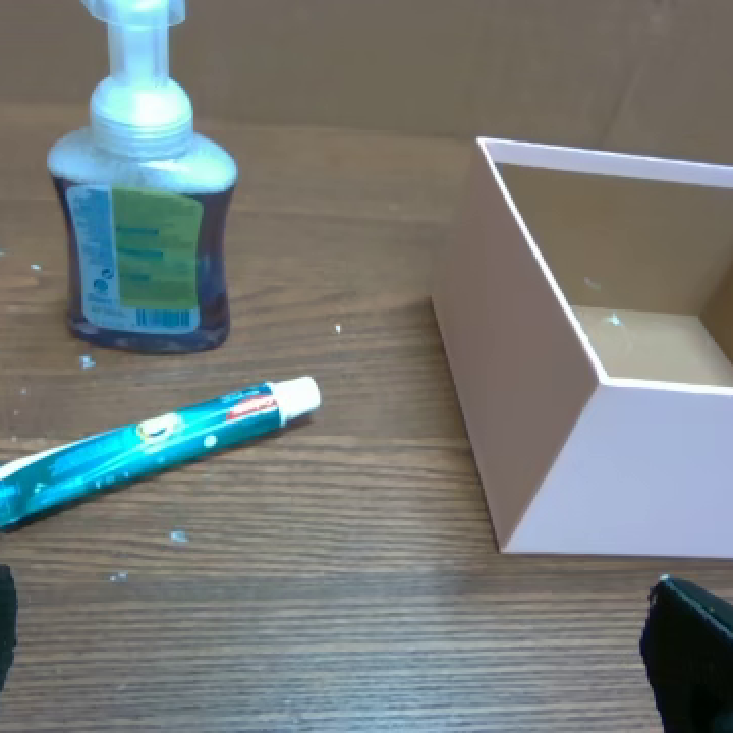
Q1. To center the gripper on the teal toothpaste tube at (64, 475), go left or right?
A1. left

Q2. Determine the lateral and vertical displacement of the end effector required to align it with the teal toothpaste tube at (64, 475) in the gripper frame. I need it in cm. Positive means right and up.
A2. [-10.5, -8.4]

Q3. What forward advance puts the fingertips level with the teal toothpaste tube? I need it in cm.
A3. 14.9

